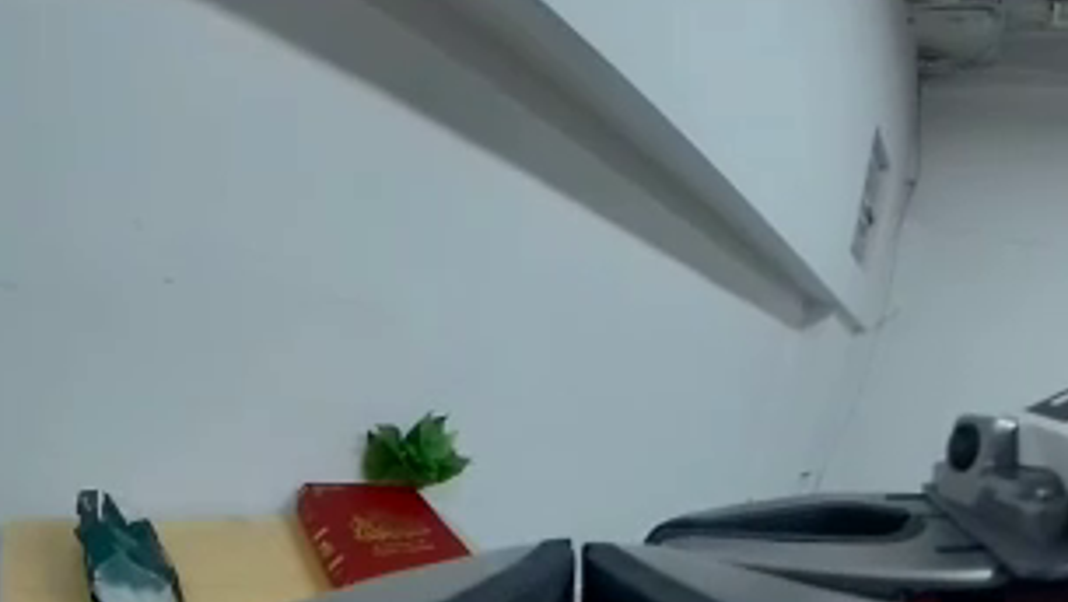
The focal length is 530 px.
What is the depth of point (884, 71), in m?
2.051
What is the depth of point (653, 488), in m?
1.467
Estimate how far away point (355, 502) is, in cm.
67.3
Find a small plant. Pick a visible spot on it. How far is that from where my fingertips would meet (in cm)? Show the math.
Where the fingertips would meet: pixel (614, 526), depth ≈ 11.0 cm
Small plant: pixel (418, 453), depth ≈ 77.6 cm
Forward = object depth - fingertip depth = 77.6 - 11.0 = 66.6 cm
Right of the fingertips ≈ -25.4 cm
Down from the fingertips ≈ 20.8 cm
Distance = sqrt(forward^2 + right^2 + down^2) = sqrt(66.6^2 + (-25.4)^2 + 20.8^2) = 74.3 cm
